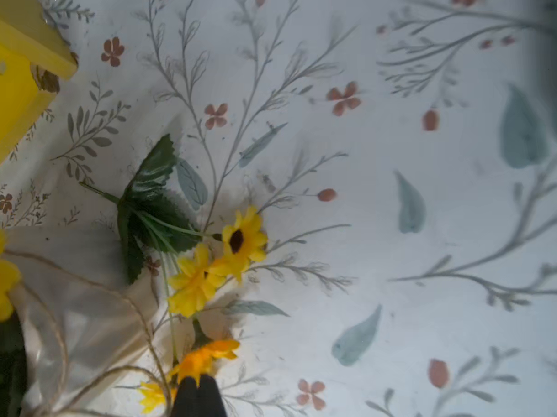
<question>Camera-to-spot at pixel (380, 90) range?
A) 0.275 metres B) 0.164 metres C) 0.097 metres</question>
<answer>B</answer>
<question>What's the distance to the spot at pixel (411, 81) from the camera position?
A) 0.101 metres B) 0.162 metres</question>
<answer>B</answer>
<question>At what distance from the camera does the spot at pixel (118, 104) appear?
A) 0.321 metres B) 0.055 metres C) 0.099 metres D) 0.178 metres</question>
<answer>D</answer>
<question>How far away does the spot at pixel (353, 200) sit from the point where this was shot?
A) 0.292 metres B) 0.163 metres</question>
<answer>B</answer>
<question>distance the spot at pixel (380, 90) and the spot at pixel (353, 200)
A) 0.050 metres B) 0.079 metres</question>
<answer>A</answer>
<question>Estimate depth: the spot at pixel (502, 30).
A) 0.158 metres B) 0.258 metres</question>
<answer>A</answer>
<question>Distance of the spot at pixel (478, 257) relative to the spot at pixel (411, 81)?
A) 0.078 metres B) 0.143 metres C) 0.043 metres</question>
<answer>A</answer>
